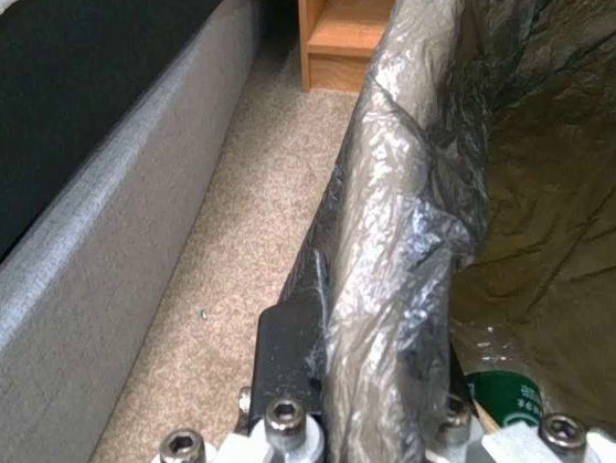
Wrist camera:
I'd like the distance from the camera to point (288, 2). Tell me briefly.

It's 112.1 cm away.

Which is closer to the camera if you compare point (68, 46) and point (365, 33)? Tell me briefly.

Point (68, 46), it seems.

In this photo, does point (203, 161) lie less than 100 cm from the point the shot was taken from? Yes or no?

Yes

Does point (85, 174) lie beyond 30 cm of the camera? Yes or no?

Yes

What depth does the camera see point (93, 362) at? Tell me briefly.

Close to 50.8 cm.

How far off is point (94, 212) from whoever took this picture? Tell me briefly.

48.9 cm.

